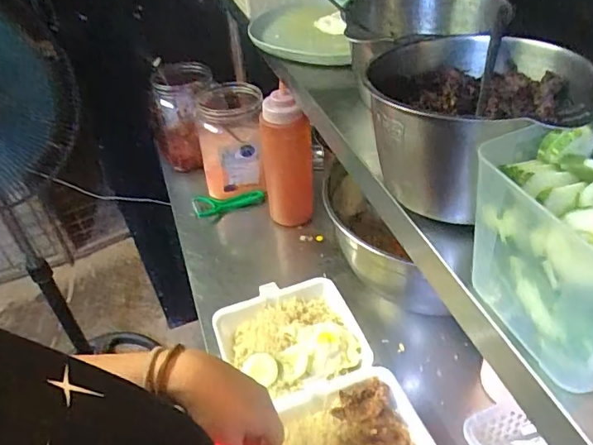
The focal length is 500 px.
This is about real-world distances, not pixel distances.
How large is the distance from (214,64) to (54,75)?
1.050 feet

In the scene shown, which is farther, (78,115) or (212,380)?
(78,115)

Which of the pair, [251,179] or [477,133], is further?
[251,179]

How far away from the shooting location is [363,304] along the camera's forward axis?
745 mm

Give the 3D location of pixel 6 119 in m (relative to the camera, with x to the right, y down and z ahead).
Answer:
(-0.607, -0.215, 1.055)

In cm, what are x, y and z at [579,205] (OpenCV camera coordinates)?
(15.3, -0.9, 27.2)

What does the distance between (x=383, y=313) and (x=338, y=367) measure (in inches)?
5.25

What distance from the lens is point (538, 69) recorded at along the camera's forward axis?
0.417 meters

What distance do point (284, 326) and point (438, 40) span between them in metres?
0.394

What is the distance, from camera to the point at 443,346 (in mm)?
666

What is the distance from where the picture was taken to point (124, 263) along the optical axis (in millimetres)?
1834

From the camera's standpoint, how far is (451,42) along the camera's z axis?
1.415 ft

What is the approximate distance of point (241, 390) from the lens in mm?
421

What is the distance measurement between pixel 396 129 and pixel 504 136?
8.1cm

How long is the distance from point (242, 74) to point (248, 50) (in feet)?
0.273

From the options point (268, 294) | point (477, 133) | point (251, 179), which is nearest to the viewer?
point (477, 133)

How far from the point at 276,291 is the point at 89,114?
0.615 metres

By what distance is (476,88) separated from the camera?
0.443 m

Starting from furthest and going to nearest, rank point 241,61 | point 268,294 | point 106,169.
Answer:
point 106,169, point 241,61, point 268,294

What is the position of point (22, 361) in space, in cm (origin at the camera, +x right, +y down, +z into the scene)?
(-13.0, 6.6, 24.0)

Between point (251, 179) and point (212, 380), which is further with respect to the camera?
point (251, 179)

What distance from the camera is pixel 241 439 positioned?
39.6 cm

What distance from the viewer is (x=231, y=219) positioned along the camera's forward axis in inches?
34.76
